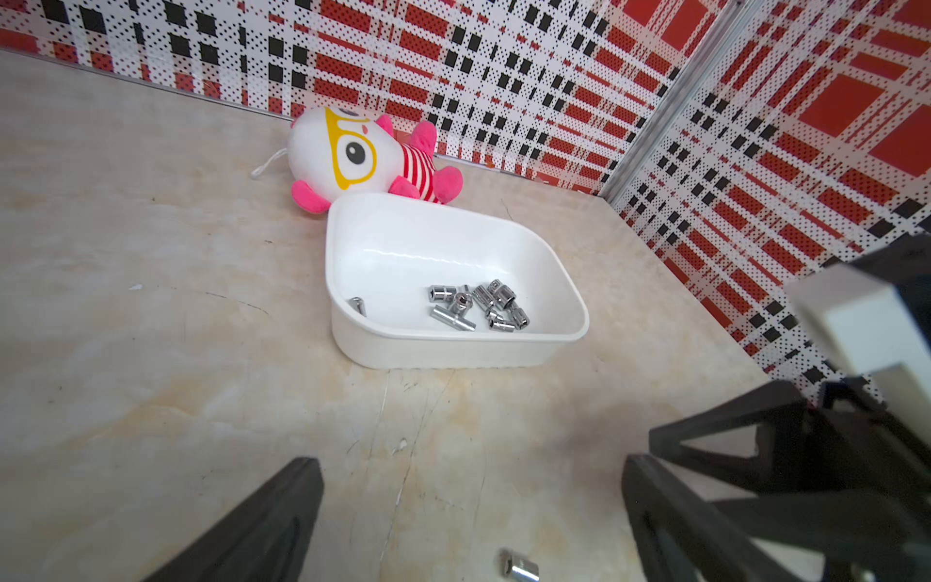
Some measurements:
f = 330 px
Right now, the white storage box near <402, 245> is twelve inches from the gripper tips.
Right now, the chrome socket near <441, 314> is nine inches from the gripper tips.
